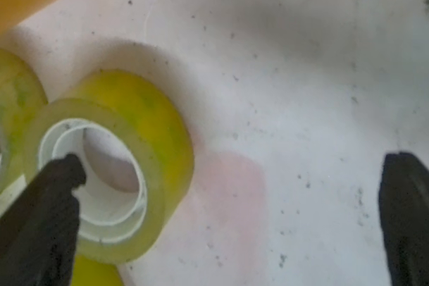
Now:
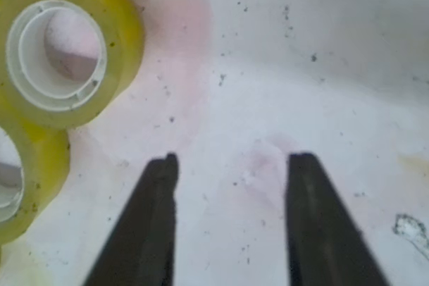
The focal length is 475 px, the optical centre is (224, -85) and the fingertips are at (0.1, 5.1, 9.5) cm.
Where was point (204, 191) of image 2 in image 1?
out of view
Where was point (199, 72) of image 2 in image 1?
[255, 248]
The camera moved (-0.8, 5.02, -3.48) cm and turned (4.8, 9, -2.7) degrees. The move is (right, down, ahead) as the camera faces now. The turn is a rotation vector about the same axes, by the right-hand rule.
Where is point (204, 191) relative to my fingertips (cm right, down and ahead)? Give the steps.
In image 1: out of view, so can't triangulate
Estimated depth ≈ 16.3 cm
Right of the camera ≈ -0.7 cm
Down from the camera ≈ 8.9 cm
From the fingertips = (right, down, depth) - fingertips = (-0.7, 8.9, 16.3) - (0.1, 5.1, 9.5) = (-0.8, 3.8, 6.8) cm
Would the fingertips close on that exact spot? no
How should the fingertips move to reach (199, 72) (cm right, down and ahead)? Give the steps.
In image 1: (255, 248)
Lens distortion: small
Without the rotation = (255, 248) rotated by (-4.8, -9, 2.7) degrees = (162, 312)
Disparity in y = 312 - 72 = 240 px
Pixels from centre = 312 - (-85) = 397 px
Depth = (focal length * move down - pixels from centre * move ahead) / disparity = (475 * 5.02 - 397 * (-3.48)) / 240 = (2384.5 - (-1381.56)) / 240 = 3766.06 / 240 = 15.7 cm
Right of the camera ≈ -0.8 cm
Down from the camera ≈ 4.9 cm
From the fingertips = (right, down, depth) - fingertips = (-0.8, 4.9, 15.7) - (0.1, 5.1, 9.5) = (-0.9, -0.2, 6.2) cm
Would the fingertips close on that exact spot? no
